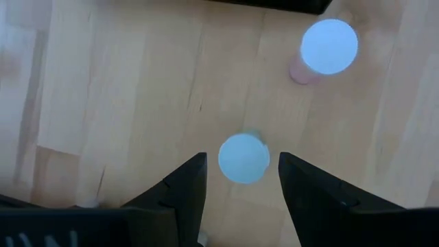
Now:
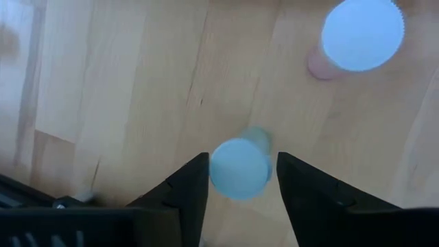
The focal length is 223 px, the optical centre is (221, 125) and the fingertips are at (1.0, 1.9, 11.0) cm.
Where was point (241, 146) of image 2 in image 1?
[244, 139]
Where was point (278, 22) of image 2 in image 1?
[262, 39]
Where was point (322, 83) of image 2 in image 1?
[302, 87]
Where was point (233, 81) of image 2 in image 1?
[227, 90]
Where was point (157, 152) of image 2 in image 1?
[160, 156]
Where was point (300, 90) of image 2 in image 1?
[285, 94]
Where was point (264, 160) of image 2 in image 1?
[264, 149]
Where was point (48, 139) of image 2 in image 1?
[51, 154]
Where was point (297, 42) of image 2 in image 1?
[279, 55]
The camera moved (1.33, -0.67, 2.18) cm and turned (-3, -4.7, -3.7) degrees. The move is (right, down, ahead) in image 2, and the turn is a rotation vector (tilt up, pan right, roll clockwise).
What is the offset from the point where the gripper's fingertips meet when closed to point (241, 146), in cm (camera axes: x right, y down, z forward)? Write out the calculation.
Match in image 1: (244, 139)
Lens distortion: small
Corrected for the turn = (244, 139) rotated by (3, 4.7, 3.7) degrees = (262, 129)
Shift in x = 262 - 241 = 21 px
Pixels from centre = 262 - 221 = 41 px
Depth = (focal length * move right - pixels from centre * move ahead) / shift = (223 * 1.33 - 41 * 2.18) / 21 = (296.59 - 89.38) / 21 = 207.21 / 21 = 9.9 cm
Right of the camera = (x - centre x) * depth / focal length = (241 - 221) * 9.9 / 223 = 0.9 cm
Down from the camera = (y - centre y) * depth / focal length = (146 - 125) * 9.9 / 223 = 0.9 cm
Offset = (right, down, depth) - fingertips = (0.9, 0.9, 9.9) - (1.0, 1.9, 11.0) = (-0.1, -1.0, -1.1) cm
Would closing now pinch that exact spot? maybe
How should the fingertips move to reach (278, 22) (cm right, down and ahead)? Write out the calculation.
Match in image 1: (262, 39)
Lens distortion: small
Corrected for the turn = (262, 39) rotated by (3, 4.7, 3.7) degrees = (289, 27)
Shift in x = 289 - 278 = 11 px
Pixels from centre = 289 - 221 = 68 px
Depth = (focal length * move right - pixels from centre * move ahead) / shift = (223 * 1.33 - 68 * 2.18) / 11 = (296.59 - 148.24) / 11 = 148.35 / 11 = 13.5 cm
Right of the camera = (x - centre x) * depth / focal length = (278 - 221) * 13.5 / 223 = 3.5 cm
Down from the camera = (y - centre y) * depth / focal length = (22 - 125) * 13.5 / 223 = -6.2 cm
Offset = (right, down, depth) - fingertips = (3.5, -6.2, 13.5) - (1.0, 1.9, 11.0) = (2.5, -8.1, 2.5) cm
Would closing now pinch that exact spot? no
